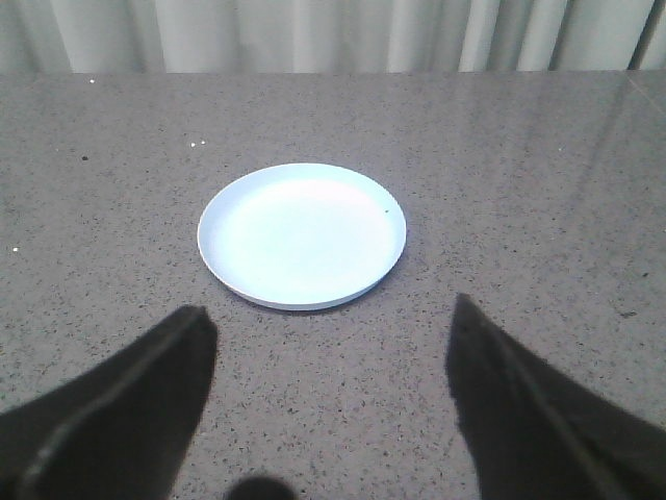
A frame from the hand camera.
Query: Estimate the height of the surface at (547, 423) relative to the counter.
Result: Its height is 25.0 centimeters.
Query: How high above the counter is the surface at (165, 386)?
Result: It's 24.0 centimeters up.
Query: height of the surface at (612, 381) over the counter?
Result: Its height is 0.0 centimeters.
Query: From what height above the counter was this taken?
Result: The camera is at 32.3 centimeters.
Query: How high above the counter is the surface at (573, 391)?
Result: It's 25.0 centimeters up.
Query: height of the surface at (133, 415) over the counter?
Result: It's 24.6 centimeters up.
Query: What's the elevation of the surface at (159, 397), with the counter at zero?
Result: It's 24.1 centimeters up.
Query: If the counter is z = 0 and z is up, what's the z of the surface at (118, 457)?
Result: It's 24.5 centimeters up.
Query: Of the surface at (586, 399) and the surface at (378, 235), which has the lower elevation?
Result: It's the surface at (378, 235).
